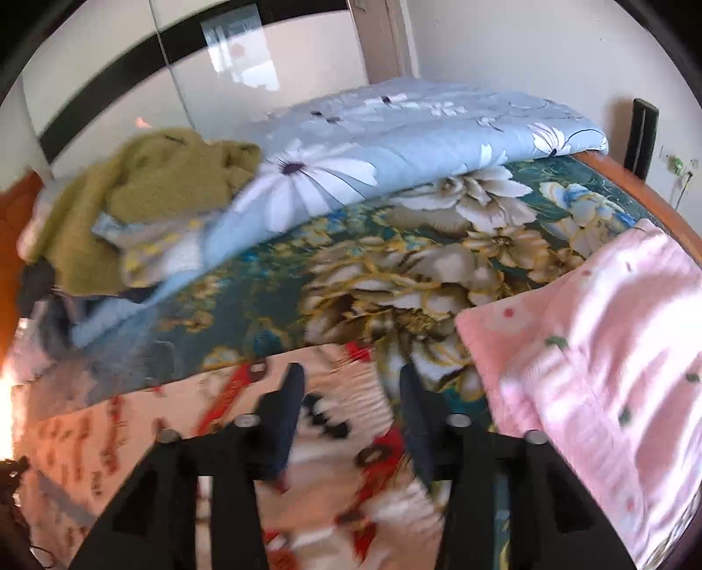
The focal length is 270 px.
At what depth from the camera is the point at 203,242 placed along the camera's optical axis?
29.3 centimetres

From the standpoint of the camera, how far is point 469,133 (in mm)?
319

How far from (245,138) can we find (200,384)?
2.455 feet

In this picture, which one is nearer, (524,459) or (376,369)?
(524,459)

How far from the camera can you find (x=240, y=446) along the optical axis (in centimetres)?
6.7

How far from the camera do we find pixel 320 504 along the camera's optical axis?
13.3cm

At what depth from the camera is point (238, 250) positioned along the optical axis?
31.7cm

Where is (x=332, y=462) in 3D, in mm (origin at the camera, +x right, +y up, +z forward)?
(-11, -103, 149)

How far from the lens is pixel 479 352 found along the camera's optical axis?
0.519 feet

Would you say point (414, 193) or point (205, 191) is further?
point (414, 193)

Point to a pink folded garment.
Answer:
(606, 360)

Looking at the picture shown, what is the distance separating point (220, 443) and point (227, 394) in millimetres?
155

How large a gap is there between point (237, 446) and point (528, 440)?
90 millimetres

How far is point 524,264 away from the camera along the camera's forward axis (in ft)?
0.739

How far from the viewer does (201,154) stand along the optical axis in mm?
258

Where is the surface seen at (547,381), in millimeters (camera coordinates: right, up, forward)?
(85, -34, 89)

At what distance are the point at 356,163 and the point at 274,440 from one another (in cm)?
31.9

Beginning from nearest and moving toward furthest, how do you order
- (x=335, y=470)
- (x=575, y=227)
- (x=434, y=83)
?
1. (x=335, y=470)
2. (x=575, y=227)
3. (x=434, y=83)
